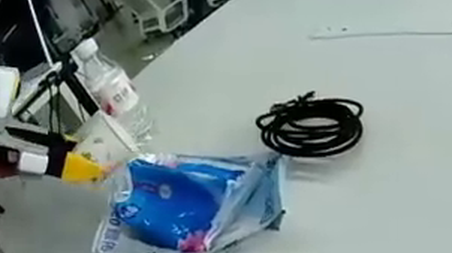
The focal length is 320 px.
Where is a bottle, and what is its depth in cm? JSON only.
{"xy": [105, 80], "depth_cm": 40.7}
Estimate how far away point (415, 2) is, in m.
0.471
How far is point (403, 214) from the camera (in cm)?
21.2
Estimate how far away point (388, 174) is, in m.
0.247
